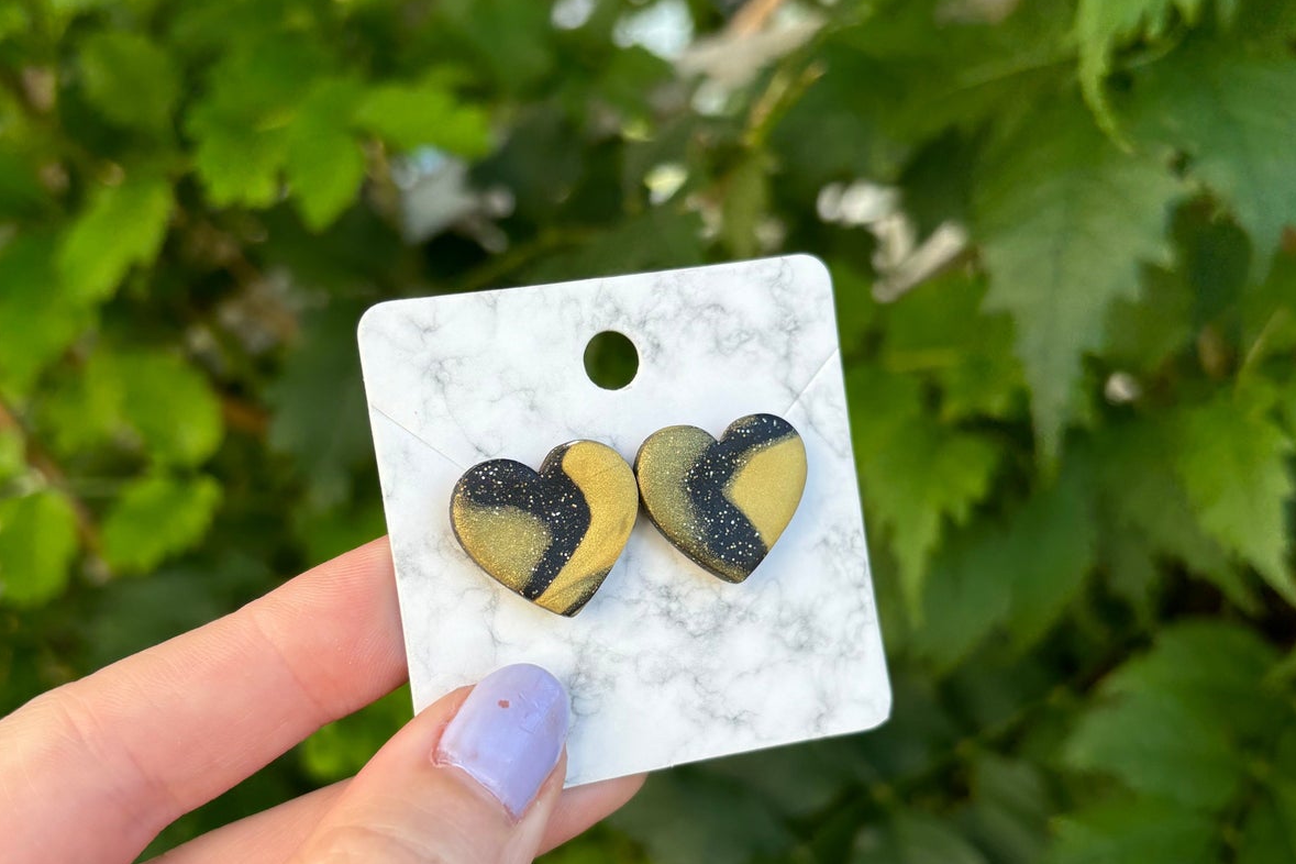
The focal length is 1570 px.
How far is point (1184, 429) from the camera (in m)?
0.187
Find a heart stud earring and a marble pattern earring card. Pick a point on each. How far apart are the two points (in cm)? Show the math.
Heart stud earring: at (547, 522), depth ~ 15.4 cm
Marble pattern earring card: at (654, 597), depth ~ 16.2 cm
Difference in the image plane ~ 1.3 cm
Depth difference = 16.2 - 15.4 = 0.8 cm
Straight-line distance = sqrt(difference in the image plane**2 + depth difference**2) = sqrt(1.3**2 + 0.8**2) = 1.5 cm
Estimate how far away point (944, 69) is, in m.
0.183
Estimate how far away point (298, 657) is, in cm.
17.2
